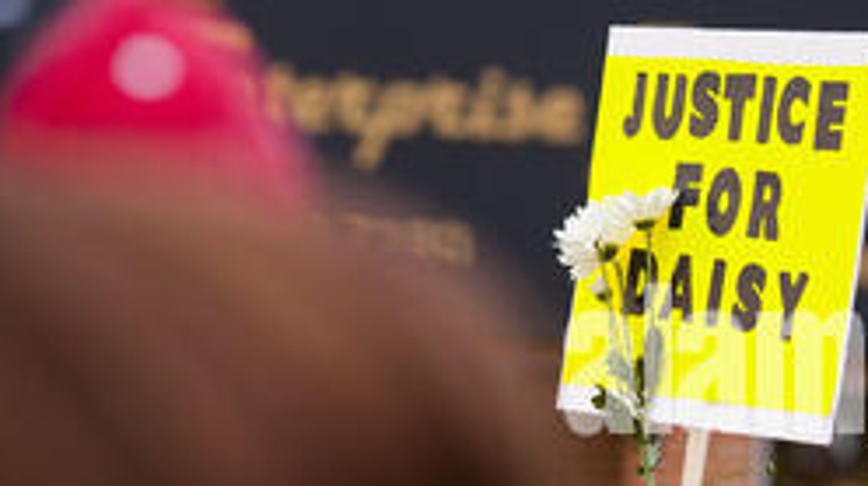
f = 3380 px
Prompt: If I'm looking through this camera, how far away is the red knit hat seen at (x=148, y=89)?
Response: 196.9 cm.

